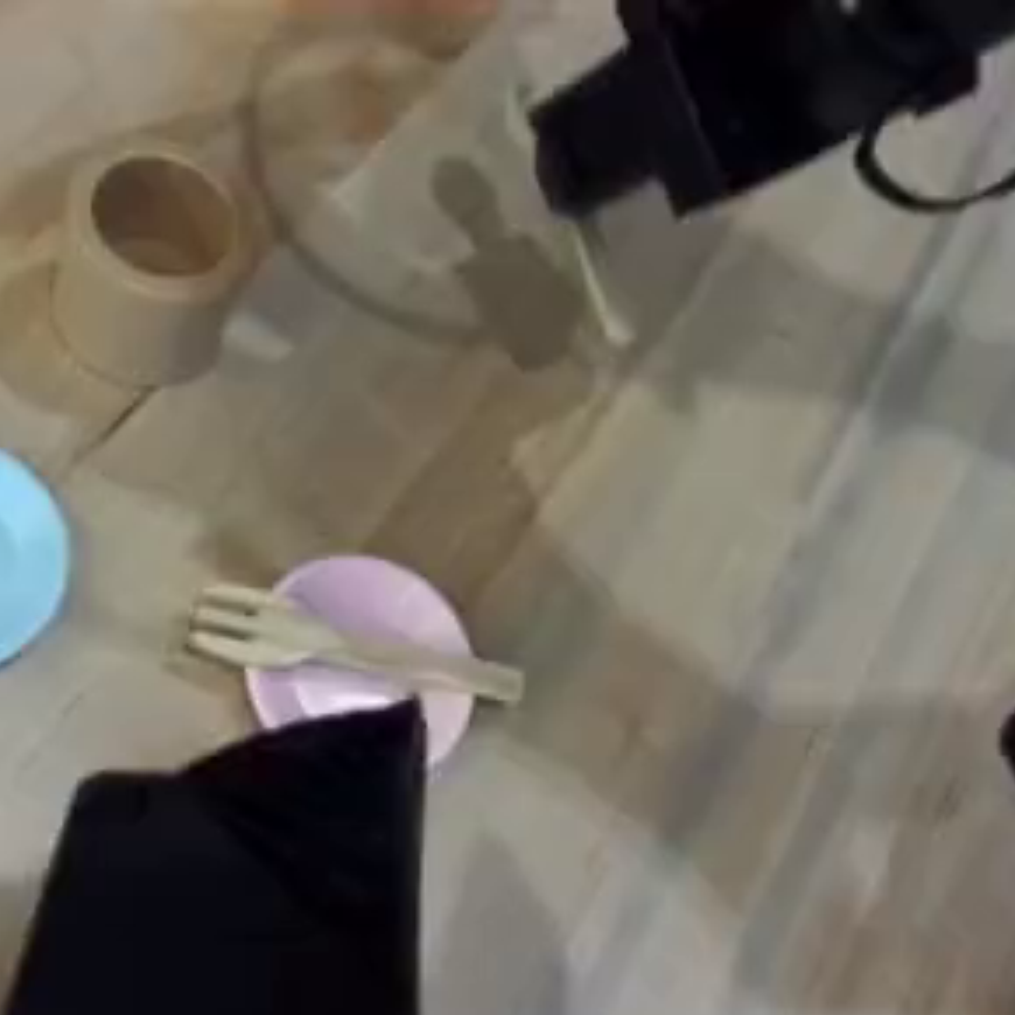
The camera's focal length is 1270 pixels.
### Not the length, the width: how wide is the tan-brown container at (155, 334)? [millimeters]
55 mm

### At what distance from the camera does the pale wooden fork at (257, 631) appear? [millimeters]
Its depth is about 408 mm.

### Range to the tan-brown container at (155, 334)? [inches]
Estimated at 16.1 in.

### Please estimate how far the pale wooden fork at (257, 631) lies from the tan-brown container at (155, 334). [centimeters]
Looks like 10.1 cm.

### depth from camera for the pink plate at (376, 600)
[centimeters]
It's about 43.6 cm away.

